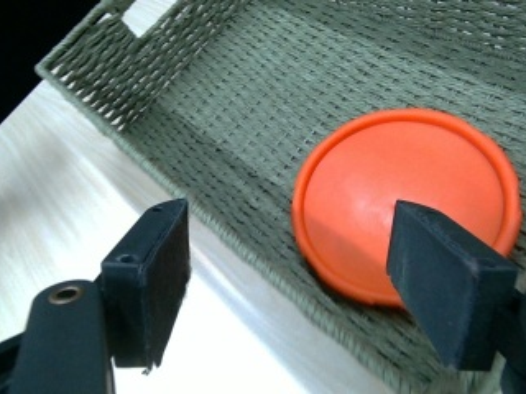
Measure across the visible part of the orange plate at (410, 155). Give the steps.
True size ≈ 15.1 cm
Opposite edges: (301, 250), (502, 151)
Size in pixels = sqrt((502 - 301)^2 + (250 - 151)^2) = 224 px
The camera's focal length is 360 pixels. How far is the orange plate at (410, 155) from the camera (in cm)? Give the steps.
Depth = focal length * true size / size in pixels = 360 * 15.1 / 224 = 24.3 cm
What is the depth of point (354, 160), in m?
0.278
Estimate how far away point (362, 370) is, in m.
0.237
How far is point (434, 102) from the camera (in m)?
0.292
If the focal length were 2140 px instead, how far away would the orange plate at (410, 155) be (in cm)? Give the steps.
Depth = focal length * true size / size in pixels = 2140 * 15.1 / 224 = 144.3 cm
